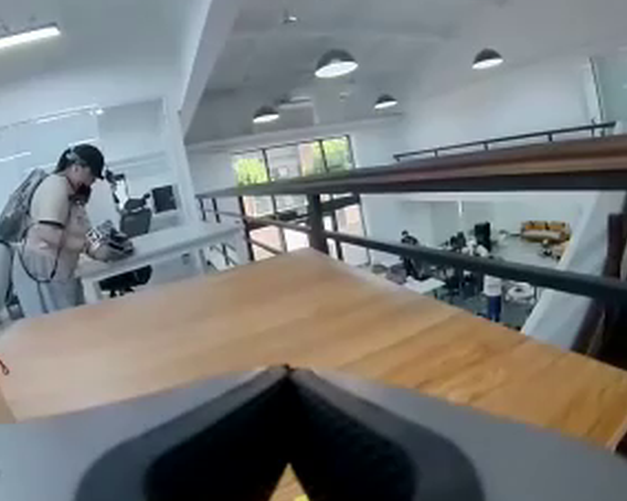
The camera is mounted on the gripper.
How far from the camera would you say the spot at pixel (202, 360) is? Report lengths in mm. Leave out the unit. 533
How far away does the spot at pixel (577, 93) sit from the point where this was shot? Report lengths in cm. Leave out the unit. 388.9
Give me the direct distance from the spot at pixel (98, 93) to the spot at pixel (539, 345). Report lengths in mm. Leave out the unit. 4661
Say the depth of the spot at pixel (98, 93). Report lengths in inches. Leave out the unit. 132.6
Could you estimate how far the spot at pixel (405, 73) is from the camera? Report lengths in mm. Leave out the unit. 5999
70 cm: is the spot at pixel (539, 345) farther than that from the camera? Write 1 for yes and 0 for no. 0
